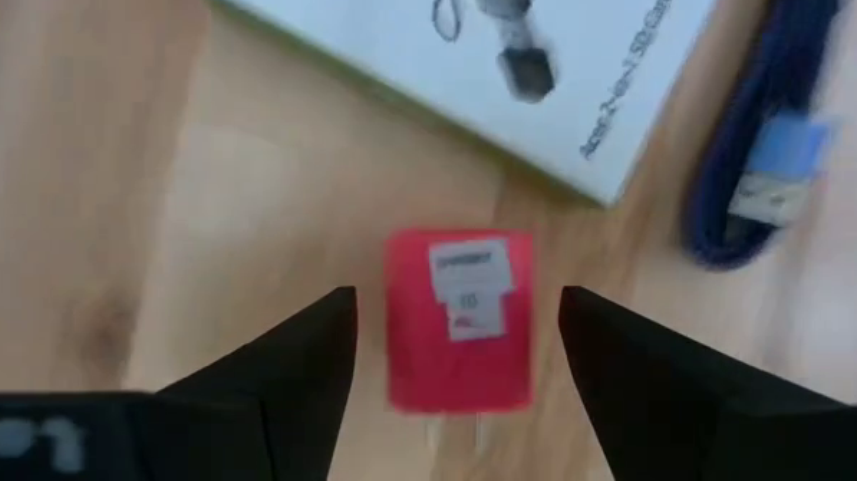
Prompt: How big is the sideways gap from the hand to the small red block at (x=460, y=325), and which way?
Response: 0.2 centimeters left

Prompt: What's the distance to the small red block at (x=460, y=325) from the camera position?
Response: about 9.8 centimeters

